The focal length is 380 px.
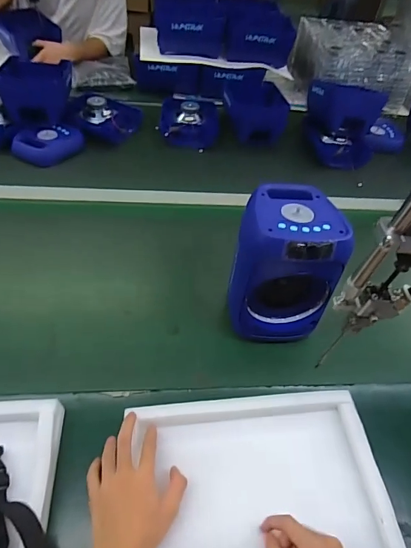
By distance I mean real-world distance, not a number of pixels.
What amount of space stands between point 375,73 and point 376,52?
8.5cm

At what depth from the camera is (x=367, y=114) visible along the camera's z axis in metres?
1.20

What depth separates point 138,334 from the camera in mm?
965

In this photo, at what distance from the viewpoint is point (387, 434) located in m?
0.72

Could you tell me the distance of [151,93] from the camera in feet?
4.59

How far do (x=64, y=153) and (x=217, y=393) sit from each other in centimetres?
83.4

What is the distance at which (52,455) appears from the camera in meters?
0.52

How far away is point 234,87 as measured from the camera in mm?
1268

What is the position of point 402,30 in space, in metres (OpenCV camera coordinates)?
(0.810, -1.003, 1.574)

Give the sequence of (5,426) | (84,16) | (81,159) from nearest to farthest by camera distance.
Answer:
(5,426), (81,159), (84,16)

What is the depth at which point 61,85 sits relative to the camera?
108.8 cm

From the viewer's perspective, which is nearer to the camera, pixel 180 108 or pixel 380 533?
pixel 380 533

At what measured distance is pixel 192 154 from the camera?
1.23 meters

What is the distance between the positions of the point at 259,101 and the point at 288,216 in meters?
0.74

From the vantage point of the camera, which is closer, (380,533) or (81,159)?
(380,533)

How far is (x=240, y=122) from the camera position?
1.21 m

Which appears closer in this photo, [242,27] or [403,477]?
[403,477]

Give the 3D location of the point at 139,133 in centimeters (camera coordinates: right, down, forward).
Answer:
(-20.3, -43.2, 117.7)

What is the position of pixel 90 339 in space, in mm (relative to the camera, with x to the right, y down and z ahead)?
(-273, 155, 908)

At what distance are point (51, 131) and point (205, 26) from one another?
0.64 m

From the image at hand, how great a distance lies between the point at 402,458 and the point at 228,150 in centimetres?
96.3

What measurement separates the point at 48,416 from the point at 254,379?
37.9 cm

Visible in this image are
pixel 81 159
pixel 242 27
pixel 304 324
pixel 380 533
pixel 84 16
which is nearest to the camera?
pixel 380 533
